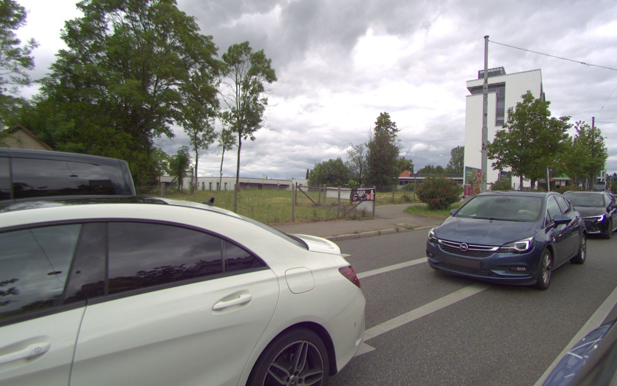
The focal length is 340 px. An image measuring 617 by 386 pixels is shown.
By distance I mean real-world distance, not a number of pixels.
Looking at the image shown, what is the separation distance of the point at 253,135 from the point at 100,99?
43.3ft

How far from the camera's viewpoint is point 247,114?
3137 cm

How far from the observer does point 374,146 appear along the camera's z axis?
5886 cm

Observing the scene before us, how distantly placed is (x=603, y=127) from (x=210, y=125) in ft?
160

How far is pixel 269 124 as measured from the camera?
112 feet

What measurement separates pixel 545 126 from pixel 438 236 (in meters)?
26.8

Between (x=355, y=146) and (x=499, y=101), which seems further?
(x=499, y=101)

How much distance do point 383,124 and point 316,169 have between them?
18.8 metres

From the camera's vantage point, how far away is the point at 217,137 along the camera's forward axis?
39.1 meters

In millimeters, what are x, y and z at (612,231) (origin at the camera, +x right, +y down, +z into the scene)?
(9288, 1119, 10419)

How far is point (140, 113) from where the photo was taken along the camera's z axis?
2424 centimetres

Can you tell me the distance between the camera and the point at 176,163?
87.4ft

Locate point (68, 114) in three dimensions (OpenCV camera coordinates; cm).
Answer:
(-1454, -457, 2033)

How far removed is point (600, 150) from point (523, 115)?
92.0 ft

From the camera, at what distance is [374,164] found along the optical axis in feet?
196

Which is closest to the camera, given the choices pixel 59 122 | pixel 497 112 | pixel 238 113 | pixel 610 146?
pixel 59 122

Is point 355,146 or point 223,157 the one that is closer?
point 223,157

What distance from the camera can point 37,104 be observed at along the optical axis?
20737 mm

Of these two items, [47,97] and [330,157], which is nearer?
[47,97]

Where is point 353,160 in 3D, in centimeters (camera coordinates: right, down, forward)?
(817, -583, 6198)

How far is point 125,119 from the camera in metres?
23.0

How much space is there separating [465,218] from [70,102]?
2405cm

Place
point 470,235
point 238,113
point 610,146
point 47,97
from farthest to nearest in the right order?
1. point 610,146
2. point 238,113
3. point 47,97
4. point 470,235
